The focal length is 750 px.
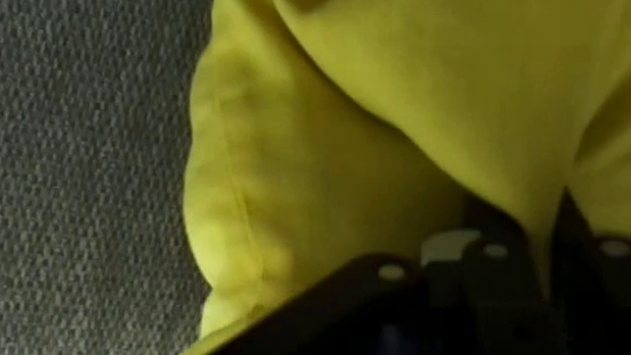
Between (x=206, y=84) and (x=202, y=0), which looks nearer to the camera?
(x=206, y=84)

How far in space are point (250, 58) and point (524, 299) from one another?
0.259 feet

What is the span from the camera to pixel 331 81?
15.6 cm

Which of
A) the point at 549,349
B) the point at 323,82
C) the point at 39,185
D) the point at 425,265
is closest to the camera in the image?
the point at 549,349

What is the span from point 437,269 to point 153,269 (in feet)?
0.531

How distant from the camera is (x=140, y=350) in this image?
0.905 ft

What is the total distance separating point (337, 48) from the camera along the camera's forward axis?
0.148m

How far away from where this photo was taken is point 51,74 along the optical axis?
25.7cm

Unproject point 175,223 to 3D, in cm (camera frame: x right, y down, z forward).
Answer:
(-4.9, 1.6, 27.2)

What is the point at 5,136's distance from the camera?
0.255 meters

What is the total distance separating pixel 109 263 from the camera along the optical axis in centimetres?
26.7

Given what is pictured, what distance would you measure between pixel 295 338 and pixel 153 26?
7.28 inches

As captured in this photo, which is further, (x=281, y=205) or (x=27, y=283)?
(x=27, y=283)

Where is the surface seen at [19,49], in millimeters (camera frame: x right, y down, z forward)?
(-97, -43, 254)

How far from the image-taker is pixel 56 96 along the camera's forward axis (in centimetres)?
25.8

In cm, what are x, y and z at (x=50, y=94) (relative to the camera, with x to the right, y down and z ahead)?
(-8.8, -2.8, 25.8)

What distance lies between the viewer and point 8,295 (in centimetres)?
26.1

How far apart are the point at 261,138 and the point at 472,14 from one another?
0.050 m

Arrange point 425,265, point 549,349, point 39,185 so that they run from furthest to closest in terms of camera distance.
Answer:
1. point 39,185
2. point 425,265
3. point 549,349

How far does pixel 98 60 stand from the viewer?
0.261 meters

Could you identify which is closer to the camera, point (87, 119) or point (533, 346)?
point (533, 346)

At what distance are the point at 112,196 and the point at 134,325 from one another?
0.046 metres

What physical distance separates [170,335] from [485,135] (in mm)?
170
